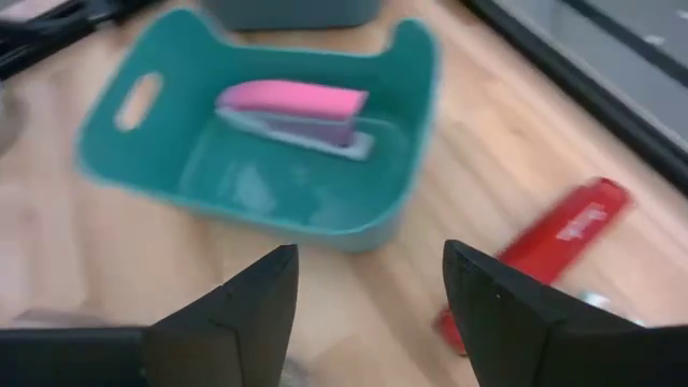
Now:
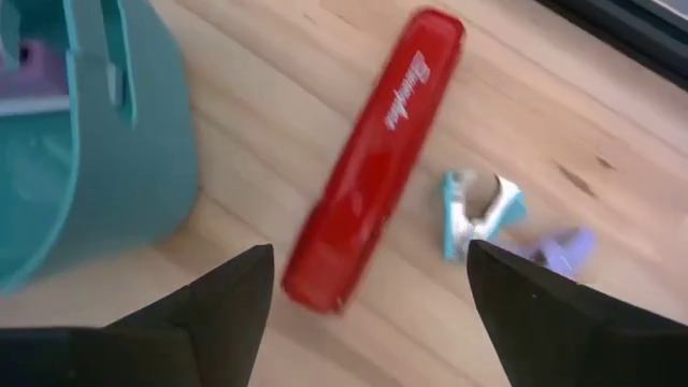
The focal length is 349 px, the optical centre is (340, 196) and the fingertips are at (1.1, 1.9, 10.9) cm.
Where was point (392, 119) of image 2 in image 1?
[563, 235]
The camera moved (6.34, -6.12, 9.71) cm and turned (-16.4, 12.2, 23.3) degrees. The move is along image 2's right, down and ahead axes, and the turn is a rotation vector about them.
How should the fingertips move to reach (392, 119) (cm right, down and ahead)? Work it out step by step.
Same point in image 1: (563, 235)
Lens distortion: small
Corrected for the turn = (563, 235) rotated by (16.4, -12.2, -23.3) degrees = (456, 66)
Shift in x = 456 - 392 = 64 px
Pixels from centre = 456 - 340 = 116 px
Depth = (focal length · move right - pixels from centre · move ahead) / shift = (349 · 6.34 - 116 · 9.71) / 64 = (2212.66 - 1126.36) / 64 = 1086.3 / 64 = 17.0 cm
Right of the camera = (x - centre x) · depth / focal length = (392 - 340) · 17.0 / 349 = 2.5 cm
Down from the camera = (y - centre y) · depth / focal length = (119 - 196) · 17.0 / 349 = -3.8 cm
Offset = (right, down, depth) - fingertips = (2.5, -3.8, 17.0) - (1.1, 1.9, 10.9) = (1.4, -5.7, 6.1) cm
Is that point where the fingertips would close? no
